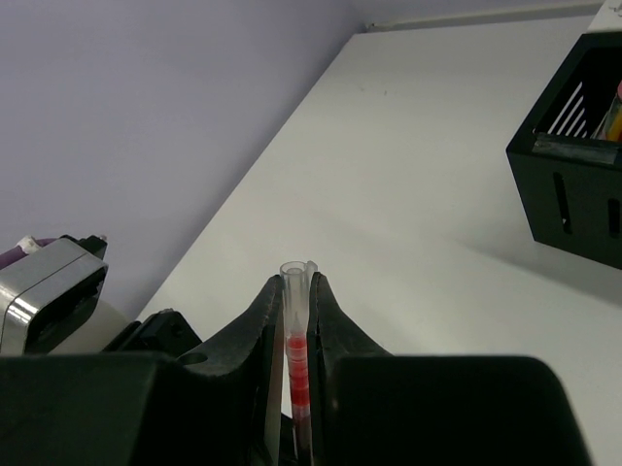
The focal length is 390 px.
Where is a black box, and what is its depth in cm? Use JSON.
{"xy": [567, 172], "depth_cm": 23.6}
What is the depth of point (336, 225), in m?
0.49
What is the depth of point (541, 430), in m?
0.03
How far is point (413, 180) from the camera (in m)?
0.46
